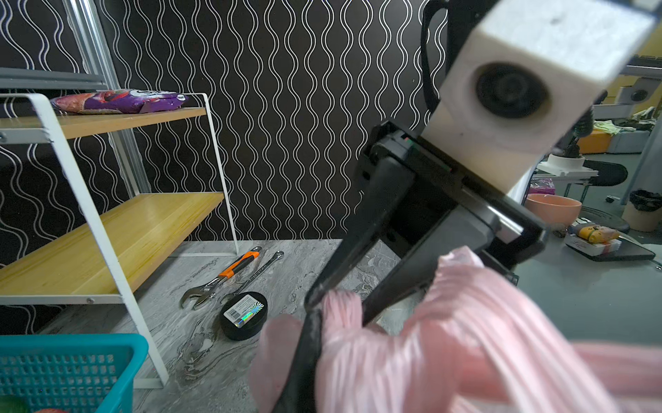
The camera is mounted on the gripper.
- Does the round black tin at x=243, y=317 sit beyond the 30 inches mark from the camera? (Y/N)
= N
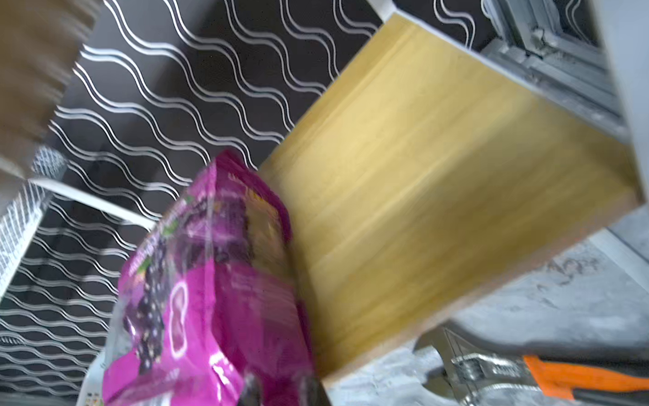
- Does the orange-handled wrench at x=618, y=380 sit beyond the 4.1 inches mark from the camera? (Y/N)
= Y
